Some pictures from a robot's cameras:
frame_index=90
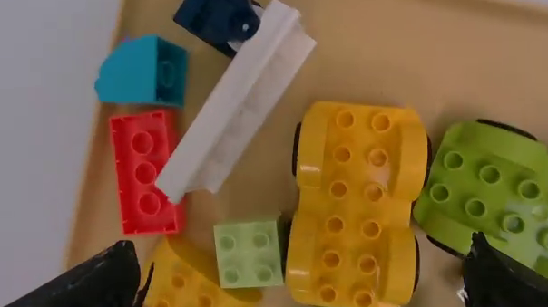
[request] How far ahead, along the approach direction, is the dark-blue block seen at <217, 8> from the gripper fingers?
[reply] 4.0 inches
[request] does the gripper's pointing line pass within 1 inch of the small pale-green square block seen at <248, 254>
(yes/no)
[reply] no
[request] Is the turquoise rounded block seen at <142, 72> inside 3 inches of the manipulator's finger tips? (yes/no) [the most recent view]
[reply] no
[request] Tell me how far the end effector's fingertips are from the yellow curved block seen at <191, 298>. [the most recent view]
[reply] 4.3 inches
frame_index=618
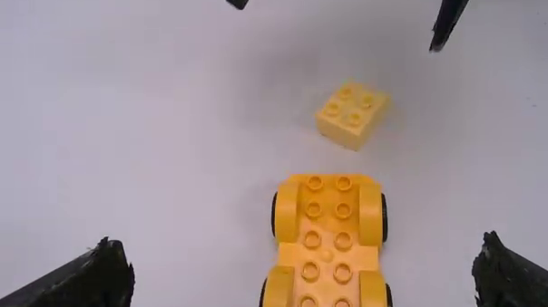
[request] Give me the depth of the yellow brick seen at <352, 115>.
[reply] 8.9 inches
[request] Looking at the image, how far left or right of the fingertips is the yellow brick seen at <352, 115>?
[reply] right 1.4 inches
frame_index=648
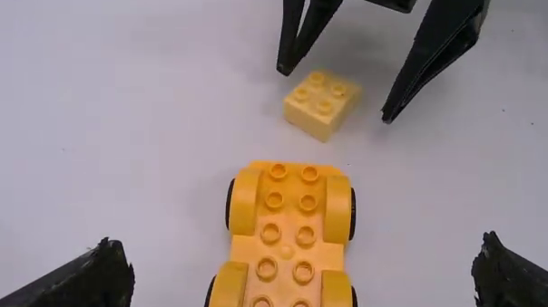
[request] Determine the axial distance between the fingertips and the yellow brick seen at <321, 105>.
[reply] 4.9 inches
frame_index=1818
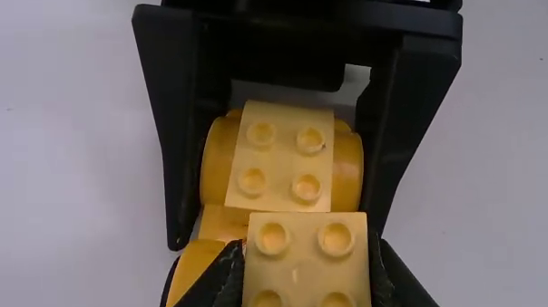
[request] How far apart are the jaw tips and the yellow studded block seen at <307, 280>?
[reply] 0.3 inches
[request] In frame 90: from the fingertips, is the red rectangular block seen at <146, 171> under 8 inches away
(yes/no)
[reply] yes
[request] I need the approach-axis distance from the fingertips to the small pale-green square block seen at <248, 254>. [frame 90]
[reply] 2.3 inches
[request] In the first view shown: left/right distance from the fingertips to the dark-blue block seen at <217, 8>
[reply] left 1.5 inches
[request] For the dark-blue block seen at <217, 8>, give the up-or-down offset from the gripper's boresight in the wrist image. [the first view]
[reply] up 2.1 inches
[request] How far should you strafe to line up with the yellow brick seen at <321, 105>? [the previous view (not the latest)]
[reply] right 0.5 inches
